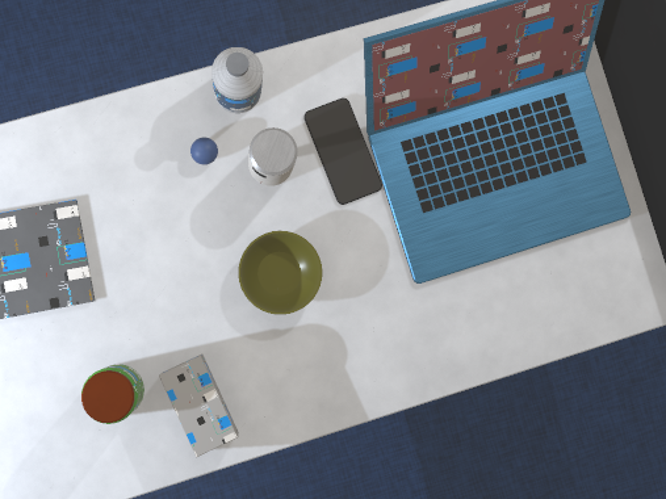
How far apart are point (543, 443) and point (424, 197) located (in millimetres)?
1086

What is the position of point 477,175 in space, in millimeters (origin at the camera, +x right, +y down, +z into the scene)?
(216, -111, 1528)

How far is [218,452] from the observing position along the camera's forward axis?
1.48 meters

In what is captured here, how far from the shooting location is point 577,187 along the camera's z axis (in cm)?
154.2

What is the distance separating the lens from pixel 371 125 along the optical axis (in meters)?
1.50

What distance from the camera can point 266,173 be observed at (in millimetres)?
1393

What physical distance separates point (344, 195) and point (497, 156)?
0.776 ft

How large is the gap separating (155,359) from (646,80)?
80.2 cm

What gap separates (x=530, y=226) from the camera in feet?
5.02

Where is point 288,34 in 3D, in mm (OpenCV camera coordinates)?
(-105, -504, 2401)

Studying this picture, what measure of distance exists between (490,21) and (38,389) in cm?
81.2

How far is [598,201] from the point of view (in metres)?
1.54

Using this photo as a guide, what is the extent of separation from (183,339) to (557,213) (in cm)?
58.5

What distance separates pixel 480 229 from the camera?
1524mm

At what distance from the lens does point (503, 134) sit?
153.5 centimetres

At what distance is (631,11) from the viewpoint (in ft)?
4.66

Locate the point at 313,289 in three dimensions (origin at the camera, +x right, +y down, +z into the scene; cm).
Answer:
(-2.8, 5.8, 147.9)
